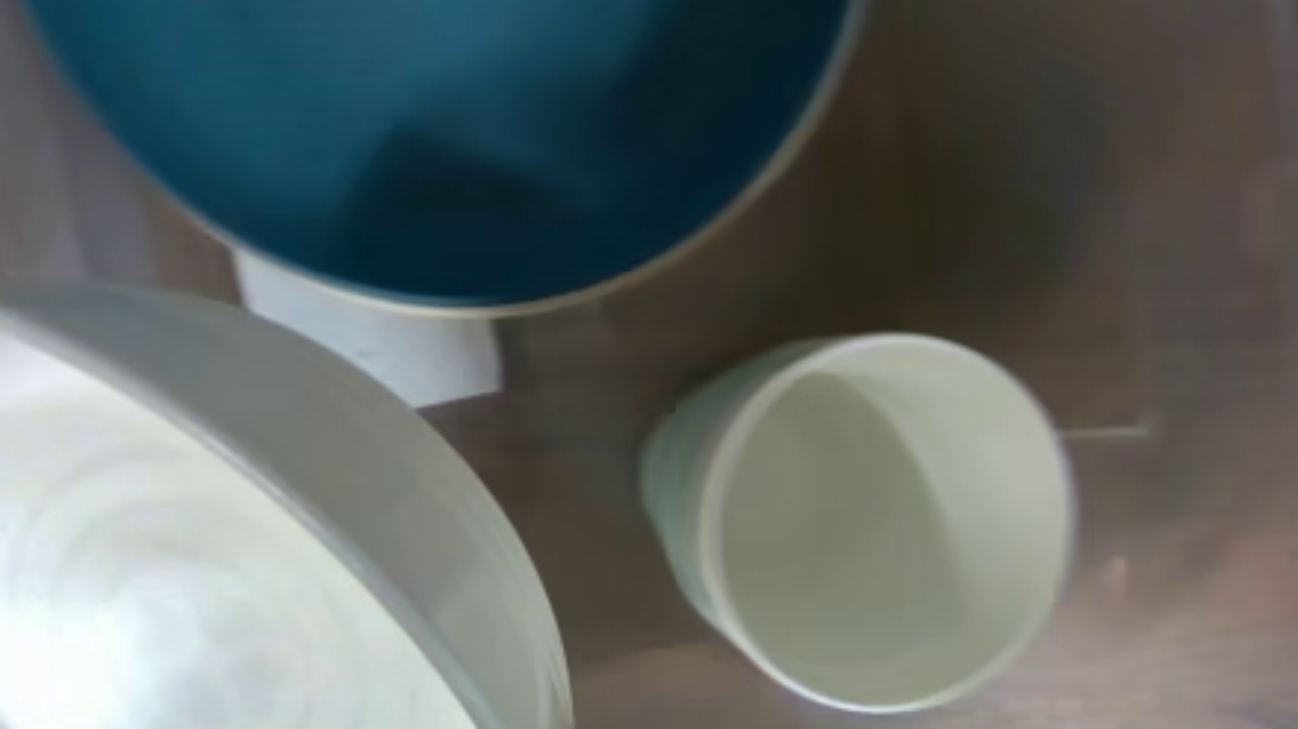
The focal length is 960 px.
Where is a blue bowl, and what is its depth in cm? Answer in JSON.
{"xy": [458, 119], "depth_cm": 27.6}
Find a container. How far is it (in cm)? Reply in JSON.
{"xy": [1042, 202], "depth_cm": 32.8}
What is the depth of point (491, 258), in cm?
26.2
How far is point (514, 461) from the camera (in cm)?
31.1
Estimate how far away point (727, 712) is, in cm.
33.0
